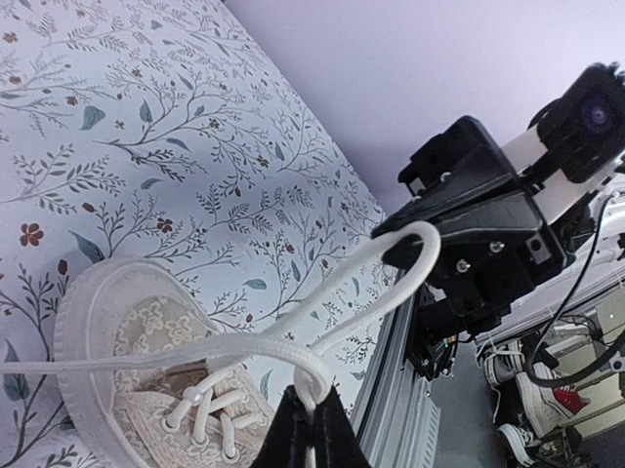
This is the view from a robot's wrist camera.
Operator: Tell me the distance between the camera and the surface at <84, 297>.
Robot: Somewhere near 5.1 inches.
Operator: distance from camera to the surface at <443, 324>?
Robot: 18.3 inches or so.
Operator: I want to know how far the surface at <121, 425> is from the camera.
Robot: Roughly 4.4 inches.
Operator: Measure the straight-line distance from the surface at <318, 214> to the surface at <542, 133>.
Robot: approx 12.8 inches
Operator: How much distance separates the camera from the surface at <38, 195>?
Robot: It's 6.6 inches away.
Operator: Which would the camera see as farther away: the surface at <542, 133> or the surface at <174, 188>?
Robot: The more distant is the surface at <174, 188>.
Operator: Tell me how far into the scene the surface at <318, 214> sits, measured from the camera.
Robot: Estimated at 17.0 inches.
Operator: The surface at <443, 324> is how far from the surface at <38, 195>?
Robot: I get 20.2 inches.
